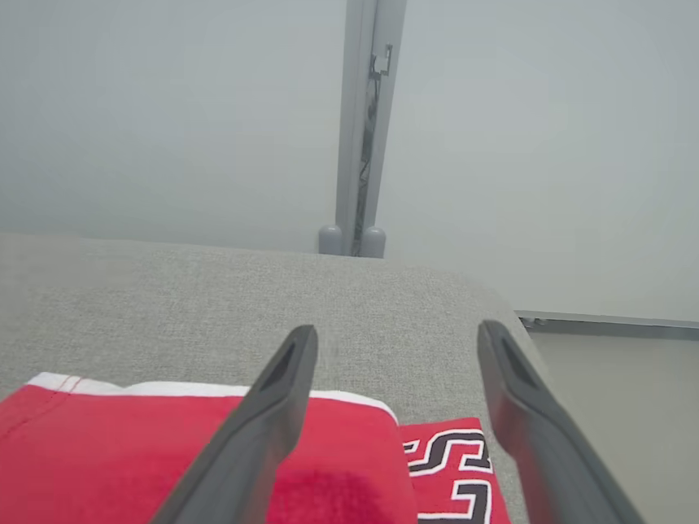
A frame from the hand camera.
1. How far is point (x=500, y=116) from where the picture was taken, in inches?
Estimated at 22.2 in.
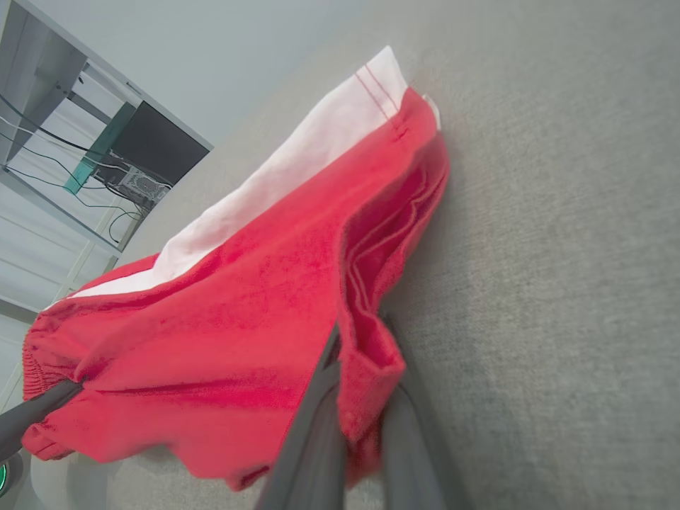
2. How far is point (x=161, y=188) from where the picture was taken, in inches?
Estimated at 51.2 in.
